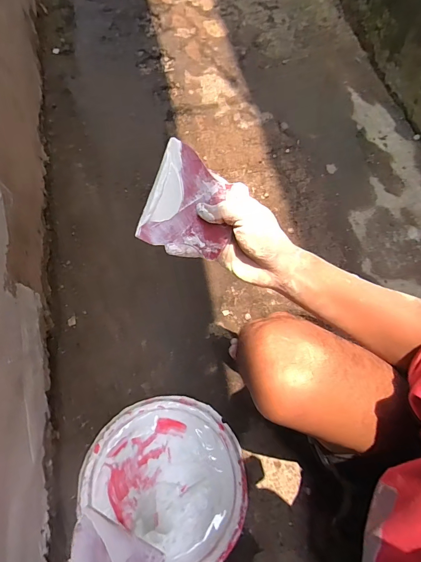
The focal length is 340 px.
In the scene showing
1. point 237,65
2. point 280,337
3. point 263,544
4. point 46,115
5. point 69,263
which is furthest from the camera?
point 237,65

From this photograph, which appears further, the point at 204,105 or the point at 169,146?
the point at 204,105

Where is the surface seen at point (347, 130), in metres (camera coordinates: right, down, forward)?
(0.437, -0.478, 1.090)

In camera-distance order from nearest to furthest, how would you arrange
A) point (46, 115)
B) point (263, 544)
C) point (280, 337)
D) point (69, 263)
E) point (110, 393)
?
point (280, 337)
point (263, 544)
point (110, 393)
point (69, 263)
point (46, 115)

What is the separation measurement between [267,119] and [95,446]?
42.23 inches

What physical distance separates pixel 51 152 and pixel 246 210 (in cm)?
89.4

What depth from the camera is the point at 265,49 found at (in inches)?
51.29

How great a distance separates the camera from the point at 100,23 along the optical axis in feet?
4.53

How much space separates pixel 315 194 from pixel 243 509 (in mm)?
790

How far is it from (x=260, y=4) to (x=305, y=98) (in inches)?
25.62

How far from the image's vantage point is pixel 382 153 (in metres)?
1.07

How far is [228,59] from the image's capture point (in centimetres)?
128.2

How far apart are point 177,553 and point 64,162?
1010 millimetres

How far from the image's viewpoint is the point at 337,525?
548 mm

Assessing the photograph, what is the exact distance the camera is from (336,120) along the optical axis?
3.668 feet

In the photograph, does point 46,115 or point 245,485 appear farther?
point 46,115

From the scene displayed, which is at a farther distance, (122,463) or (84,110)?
(84,110)

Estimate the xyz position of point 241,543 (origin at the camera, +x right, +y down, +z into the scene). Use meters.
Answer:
(0.056, 0.475, 0.620)

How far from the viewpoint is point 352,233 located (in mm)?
926

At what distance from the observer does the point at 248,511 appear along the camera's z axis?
25.21 inches

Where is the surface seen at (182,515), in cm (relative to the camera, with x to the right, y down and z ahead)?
(-5.2, 43.3, 63.2)

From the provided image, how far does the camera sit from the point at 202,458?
0.67 metres

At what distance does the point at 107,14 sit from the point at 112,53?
281 millimetres
